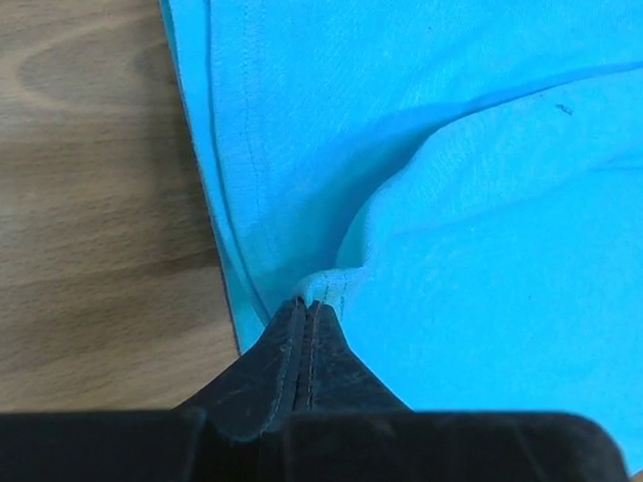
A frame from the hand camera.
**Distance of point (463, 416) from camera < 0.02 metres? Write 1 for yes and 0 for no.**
0

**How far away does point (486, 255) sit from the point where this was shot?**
0.245 metres from the camera.

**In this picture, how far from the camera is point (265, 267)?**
0.195 metres from the camera.

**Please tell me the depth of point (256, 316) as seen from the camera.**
That's 0.201 metres.

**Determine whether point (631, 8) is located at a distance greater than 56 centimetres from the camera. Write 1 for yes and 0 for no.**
0

